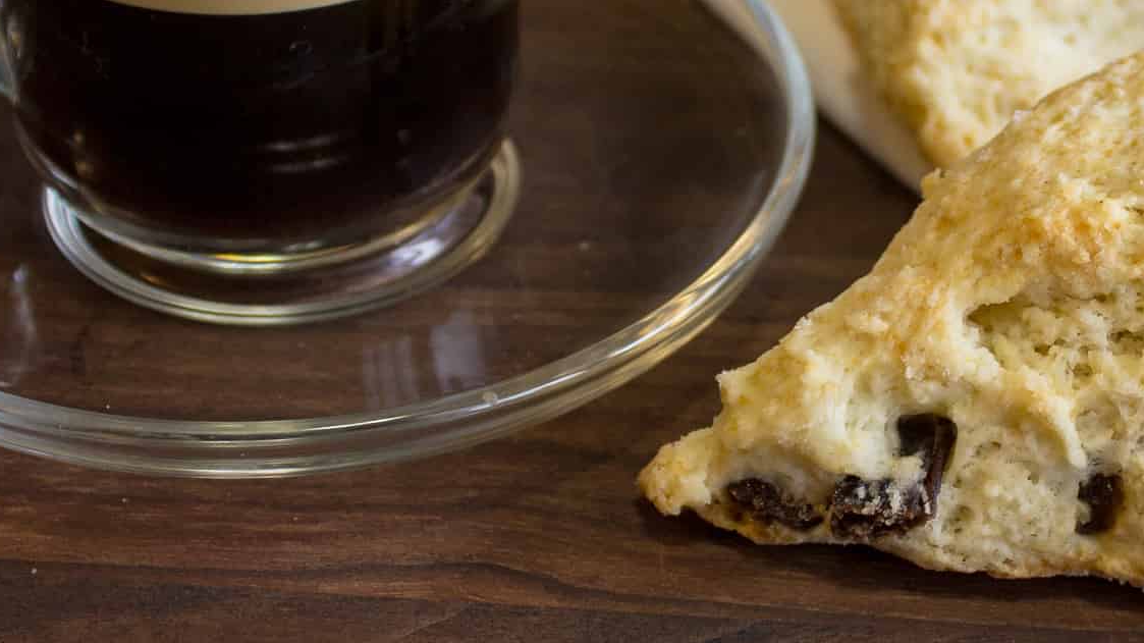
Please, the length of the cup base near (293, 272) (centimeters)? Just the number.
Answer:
4.9
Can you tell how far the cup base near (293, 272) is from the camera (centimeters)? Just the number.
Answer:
37.0
